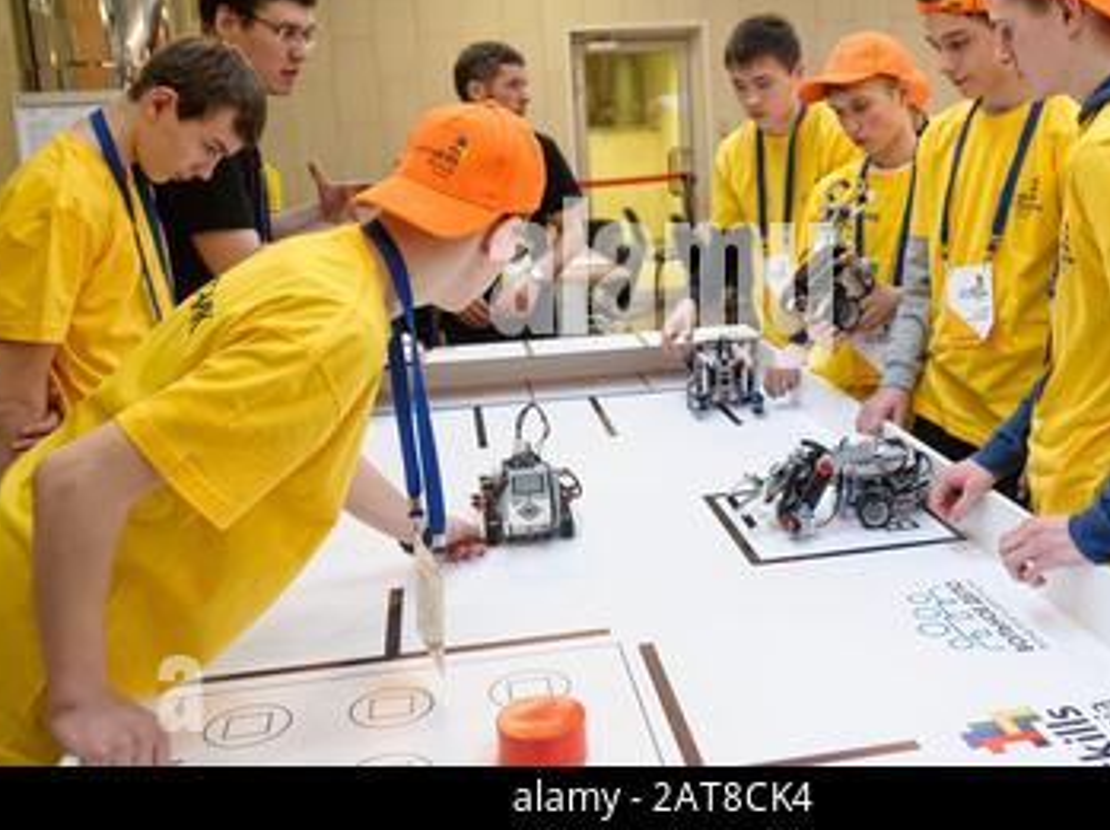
Where along the depth axis is the lanyard near (411, 399), counting from the camera (m)?
Answer: The depth is 2.21 metres.
What is the longest dimension of the lanyard near (411, 399) (m)?
Answer: Around 0.47 metres, longest side.
Is the breadth of the yellow shirt sleeve near (236, 424) smaller than 0.4 metres? Answer yes or no.
Answer: yes
What's the camera depth reading for the yellow shirt sleeve near (236, 424) (m)?
Answer: 1.73 metres, roughly.
